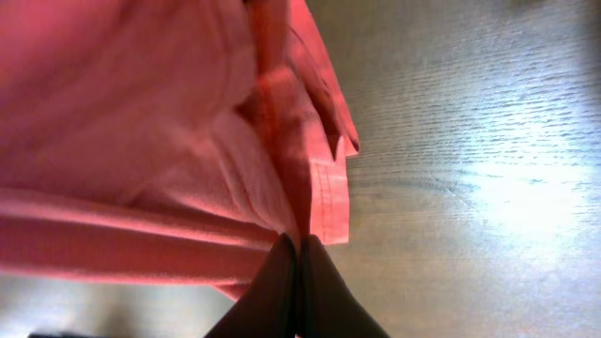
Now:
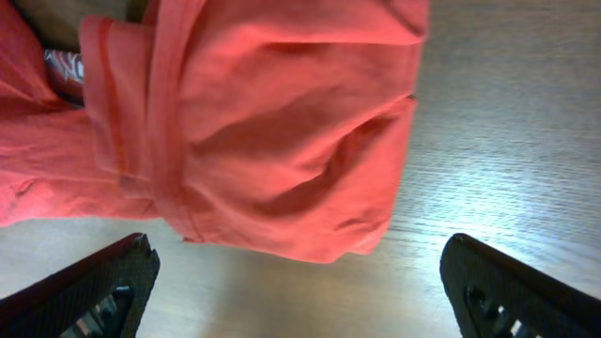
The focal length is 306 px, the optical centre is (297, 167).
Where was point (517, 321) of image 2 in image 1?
on the gripper
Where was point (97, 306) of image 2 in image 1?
on the gripper
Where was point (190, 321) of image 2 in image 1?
[177, 310]
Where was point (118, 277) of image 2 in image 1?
on the gripper
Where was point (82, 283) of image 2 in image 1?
on the gripper
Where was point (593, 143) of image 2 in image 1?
[422, 39]
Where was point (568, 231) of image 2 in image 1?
[455, 151]
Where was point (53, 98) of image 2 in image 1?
out of view
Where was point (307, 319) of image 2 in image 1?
hidden
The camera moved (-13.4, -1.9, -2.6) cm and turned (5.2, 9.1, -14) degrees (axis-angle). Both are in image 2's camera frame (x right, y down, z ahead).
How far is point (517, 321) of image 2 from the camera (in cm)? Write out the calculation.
Same point in image 1: it moves with the camera, so can't triangulate
Estimated depth ≈ 6.6 cm
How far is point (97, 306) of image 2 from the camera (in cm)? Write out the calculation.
Same point in image 1: it moves with the camera, so can't triangulate
Estimated depth ≈ 7.2 cm
